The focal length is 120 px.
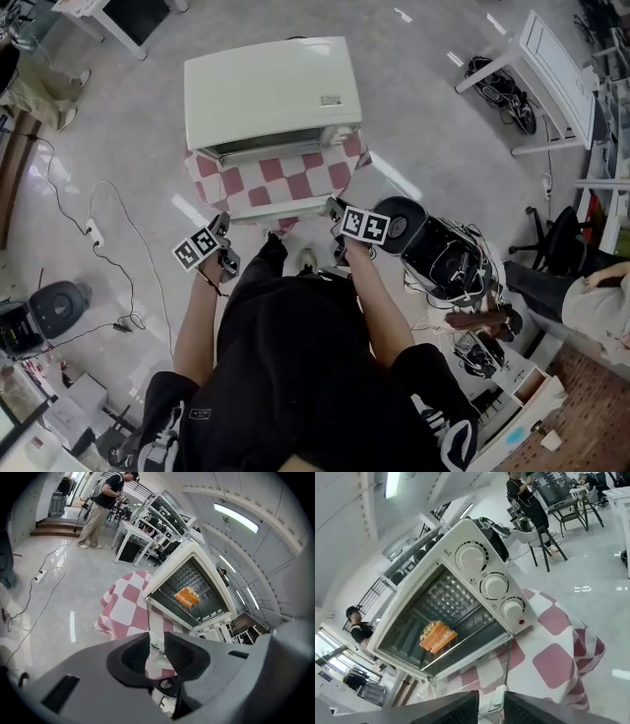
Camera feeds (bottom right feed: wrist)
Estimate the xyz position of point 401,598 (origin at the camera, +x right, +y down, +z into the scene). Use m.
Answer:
(-0.138, -0.003, 0.232)

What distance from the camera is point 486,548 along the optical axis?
0.198m

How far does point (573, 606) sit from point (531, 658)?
1.196 m

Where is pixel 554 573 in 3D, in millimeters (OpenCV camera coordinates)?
(1180, -419, 1603)

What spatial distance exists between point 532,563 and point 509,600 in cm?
246.2

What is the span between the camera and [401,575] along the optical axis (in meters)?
2.430

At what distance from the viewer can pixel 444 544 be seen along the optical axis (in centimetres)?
19.5

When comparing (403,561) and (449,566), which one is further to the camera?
(403,561)

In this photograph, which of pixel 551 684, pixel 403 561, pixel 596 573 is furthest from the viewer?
pixel 403 561

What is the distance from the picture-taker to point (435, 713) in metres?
0.050

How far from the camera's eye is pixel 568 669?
14.8cm

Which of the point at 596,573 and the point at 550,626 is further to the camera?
the point at 596,573

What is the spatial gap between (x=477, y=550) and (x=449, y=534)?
0.049 metres

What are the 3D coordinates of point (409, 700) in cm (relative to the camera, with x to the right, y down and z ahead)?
(-136.3, 189.6, 178.4)

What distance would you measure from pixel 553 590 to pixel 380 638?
1.681m

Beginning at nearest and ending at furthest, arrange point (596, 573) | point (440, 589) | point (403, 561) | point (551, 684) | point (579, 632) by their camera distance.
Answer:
point (551, 684) < point (579, 632) < point (440, 589) < point (596, 573) < point (403, 561)

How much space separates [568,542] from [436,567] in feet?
9.380

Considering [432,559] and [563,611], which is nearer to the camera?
[432,559]

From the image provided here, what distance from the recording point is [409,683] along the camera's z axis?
2.100 m

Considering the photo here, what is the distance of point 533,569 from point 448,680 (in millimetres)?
2265

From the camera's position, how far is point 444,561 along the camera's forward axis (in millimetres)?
208

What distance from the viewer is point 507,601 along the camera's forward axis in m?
0.233

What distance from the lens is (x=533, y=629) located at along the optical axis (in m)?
0.271
